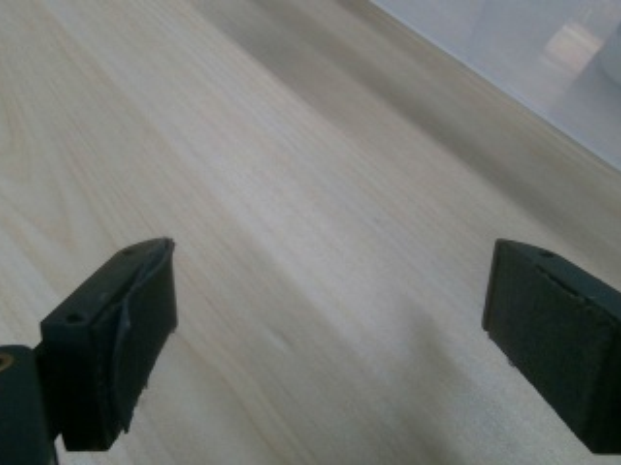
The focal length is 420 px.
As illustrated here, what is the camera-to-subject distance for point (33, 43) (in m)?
0.17

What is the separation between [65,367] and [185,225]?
78 mm

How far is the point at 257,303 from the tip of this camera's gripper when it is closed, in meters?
0.03

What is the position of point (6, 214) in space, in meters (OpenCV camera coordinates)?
(-0.102, -0.006, 0.136)

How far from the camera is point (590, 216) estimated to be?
0.14m

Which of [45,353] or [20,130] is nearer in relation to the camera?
[45,353]

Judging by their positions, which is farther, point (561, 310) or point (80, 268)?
point (80, 268)

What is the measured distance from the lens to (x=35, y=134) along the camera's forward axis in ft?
0.49

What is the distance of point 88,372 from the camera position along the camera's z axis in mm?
62

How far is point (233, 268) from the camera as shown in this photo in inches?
5.17

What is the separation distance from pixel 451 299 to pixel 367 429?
4.5cm

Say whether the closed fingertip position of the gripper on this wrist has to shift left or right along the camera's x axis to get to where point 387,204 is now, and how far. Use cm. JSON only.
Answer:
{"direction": "right", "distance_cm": 2.2}

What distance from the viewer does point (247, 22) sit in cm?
17.4

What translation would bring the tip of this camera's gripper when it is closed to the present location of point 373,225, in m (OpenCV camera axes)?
(0.017, -0.009, 0.026)

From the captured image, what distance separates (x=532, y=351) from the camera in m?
0.08

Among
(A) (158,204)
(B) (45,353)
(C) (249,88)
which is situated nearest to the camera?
(B) (45,353)

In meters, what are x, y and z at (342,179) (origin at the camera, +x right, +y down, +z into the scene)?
(0.011, -0.018, 0.145)

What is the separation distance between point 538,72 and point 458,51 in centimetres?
3.1

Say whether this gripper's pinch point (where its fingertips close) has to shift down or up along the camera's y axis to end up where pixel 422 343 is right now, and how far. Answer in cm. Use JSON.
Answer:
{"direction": "down", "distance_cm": 2.6}

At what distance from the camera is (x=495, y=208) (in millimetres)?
142

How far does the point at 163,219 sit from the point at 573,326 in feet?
0.38

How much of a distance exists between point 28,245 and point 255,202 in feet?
0.25

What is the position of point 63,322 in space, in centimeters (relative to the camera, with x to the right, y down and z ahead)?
(-3.7, 1.3, 6.1)

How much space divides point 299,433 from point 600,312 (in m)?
0.08

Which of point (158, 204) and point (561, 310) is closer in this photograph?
point (561, 310)

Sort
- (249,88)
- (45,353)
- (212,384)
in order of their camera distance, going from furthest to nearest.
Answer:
(249,88), (212,384), (45,353)

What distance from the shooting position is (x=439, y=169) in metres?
0.15
